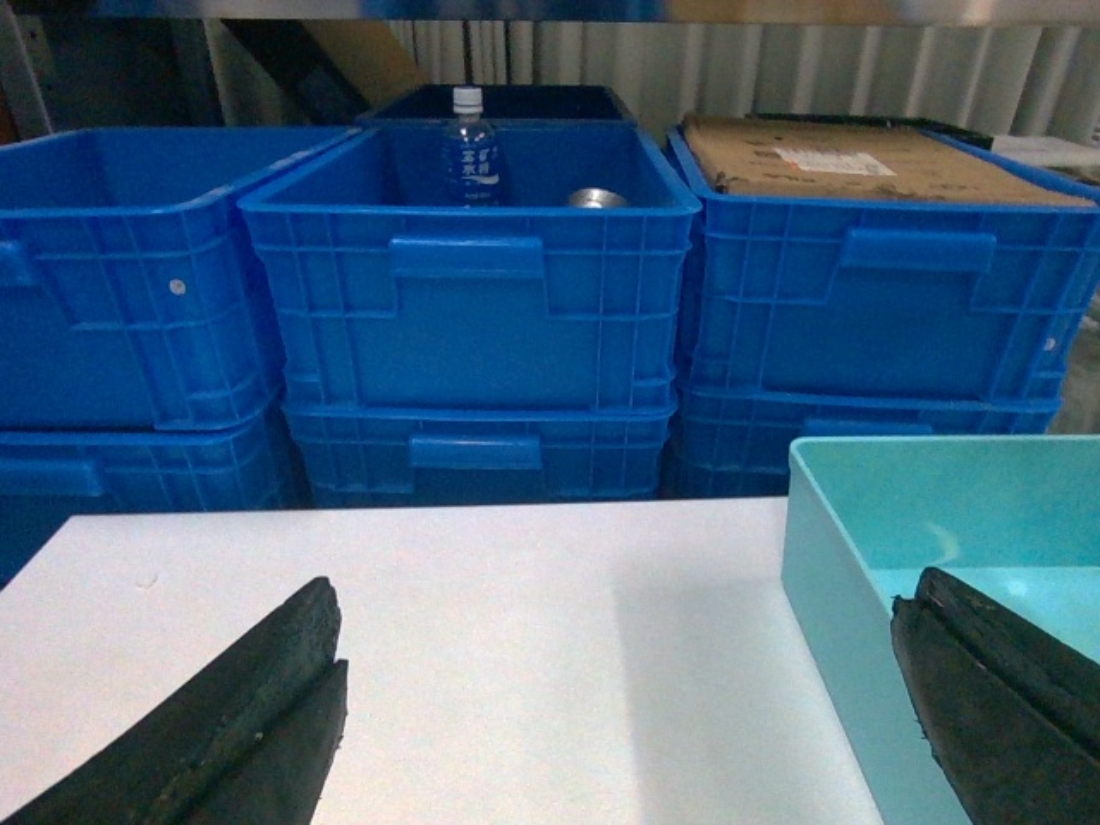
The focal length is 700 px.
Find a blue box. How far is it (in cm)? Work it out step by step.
Position in the image: (533, 301)
Edge pixels: (266, 263), (680, 269)
Size in the image = √((680 − 266)² + (269 − 263)²) = 414 px
Real size ≈ 28.6 cm
Distance from the camera = focal length × real size ÷ size in the image = 700 × 28.6 ÷ 414 = 48.4 cm
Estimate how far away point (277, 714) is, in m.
0.081
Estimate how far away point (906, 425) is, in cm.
57.0
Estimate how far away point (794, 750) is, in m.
0.346
